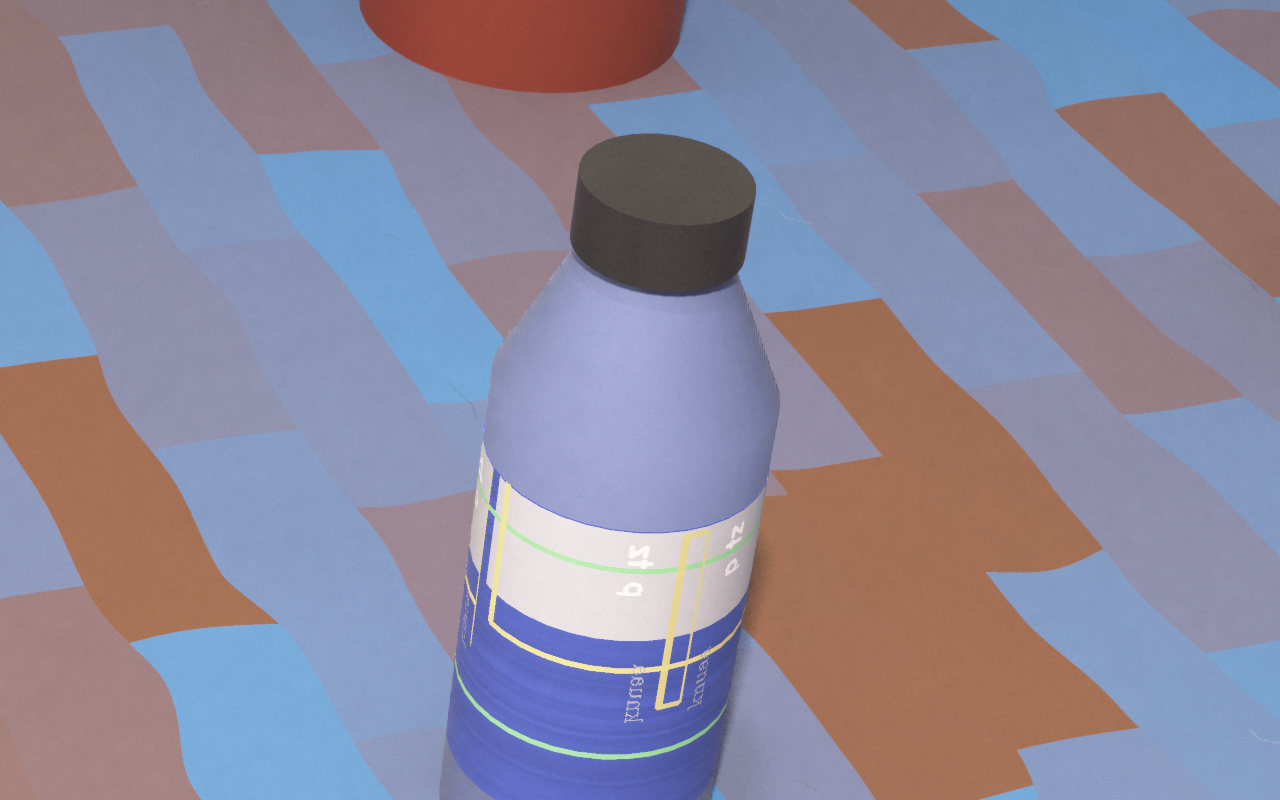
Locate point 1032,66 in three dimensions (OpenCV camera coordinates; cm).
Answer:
(10.2, -8.7, 96.5)

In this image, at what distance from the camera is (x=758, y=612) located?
75.0 centimetres

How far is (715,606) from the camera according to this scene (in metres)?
0.646

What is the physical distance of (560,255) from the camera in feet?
2.807

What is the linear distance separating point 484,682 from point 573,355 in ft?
0.231

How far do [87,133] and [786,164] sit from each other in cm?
16.9

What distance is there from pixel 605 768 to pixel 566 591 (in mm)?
39

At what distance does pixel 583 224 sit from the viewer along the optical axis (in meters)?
0.616

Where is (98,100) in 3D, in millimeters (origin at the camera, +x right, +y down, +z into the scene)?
(-130, -72, 888)

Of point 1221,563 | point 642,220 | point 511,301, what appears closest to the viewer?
point 642,220

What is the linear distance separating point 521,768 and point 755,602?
0.106 m

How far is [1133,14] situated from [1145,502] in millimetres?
235

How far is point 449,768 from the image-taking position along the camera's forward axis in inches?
26.72

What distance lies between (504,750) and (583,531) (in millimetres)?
53

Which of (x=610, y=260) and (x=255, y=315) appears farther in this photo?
(x=255, y=315)

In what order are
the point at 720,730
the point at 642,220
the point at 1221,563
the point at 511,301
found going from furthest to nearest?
the point at 511,301
the point at 1221,563
the point at 720,730
the point at 642,220

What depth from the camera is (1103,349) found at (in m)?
0.852

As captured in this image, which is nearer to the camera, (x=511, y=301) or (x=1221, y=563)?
(x=1221, y=563)

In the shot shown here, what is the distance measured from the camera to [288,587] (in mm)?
737

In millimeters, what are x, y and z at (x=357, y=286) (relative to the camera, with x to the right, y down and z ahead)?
(-64, -26, 833)

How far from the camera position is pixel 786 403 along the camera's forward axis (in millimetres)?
816

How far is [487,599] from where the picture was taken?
0.650 m
